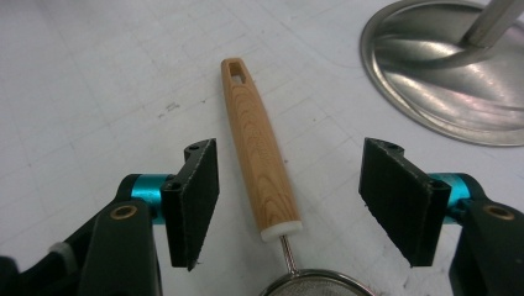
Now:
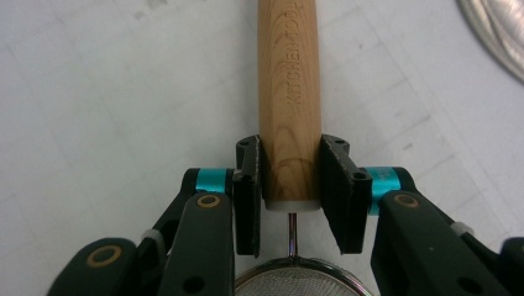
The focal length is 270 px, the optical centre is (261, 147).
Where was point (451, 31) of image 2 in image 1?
[376, 104]
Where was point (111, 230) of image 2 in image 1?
hidden
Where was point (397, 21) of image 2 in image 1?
[337, 102]
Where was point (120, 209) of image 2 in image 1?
hidden
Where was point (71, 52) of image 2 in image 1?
[112, 142]
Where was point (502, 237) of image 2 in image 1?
hidden
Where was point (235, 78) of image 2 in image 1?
[227, 148]
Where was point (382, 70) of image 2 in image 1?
[332, 134]
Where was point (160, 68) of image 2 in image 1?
[174, 147]
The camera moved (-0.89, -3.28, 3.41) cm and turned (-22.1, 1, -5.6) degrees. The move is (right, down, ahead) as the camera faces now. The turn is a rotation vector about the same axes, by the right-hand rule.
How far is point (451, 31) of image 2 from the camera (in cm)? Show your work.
In image 1: (376, 104)
Lens distortion: small
Corrected for the turn = (376, 104) rotated by (22.1, -1, 5.6) degrees = (396, -1)
Shift in x = 396 - 451 = -55 px
Pixels from centre = 396 - 261 = 135 px
Depth = (focal length · move right - pixels from centre · move ahead) / shift = (270 · (-0.89) - 135 · 3.41) / (-55) = (-240.3 - 460.35) / (-55) = -700.65 / (-55) = 12.7 cm
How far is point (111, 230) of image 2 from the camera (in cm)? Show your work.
In image 1: hidden, so can't triangulate
Estimated depth ≈ 10.8 cm
